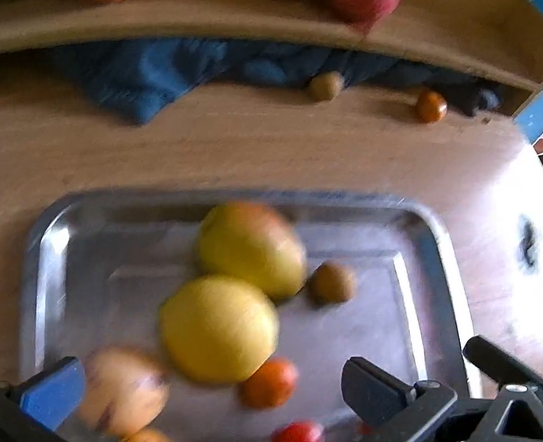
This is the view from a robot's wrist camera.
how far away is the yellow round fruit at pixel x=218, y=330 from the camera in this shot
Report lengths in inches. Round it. Roughly 8 inches from the viewpoint.
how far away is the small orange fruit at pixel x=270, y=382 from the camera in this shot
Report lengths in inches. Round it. Roughly 8 inches from the viewpoint.
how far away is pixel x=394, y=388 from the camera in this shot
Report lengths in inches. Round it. Roughly 4 inches from the viewpoint.
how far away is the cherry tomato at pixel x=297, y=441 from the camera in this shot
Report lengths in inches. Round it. Roughly 8 inches from the viewpoint.
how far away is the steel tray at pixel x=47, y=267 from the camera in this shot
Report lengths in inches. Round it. Roughly 9 inches from the viewpoint.
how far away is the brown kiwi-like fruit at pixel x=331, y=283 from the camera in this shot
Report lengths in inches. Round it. Roughly 10 inches from the viewpoint.
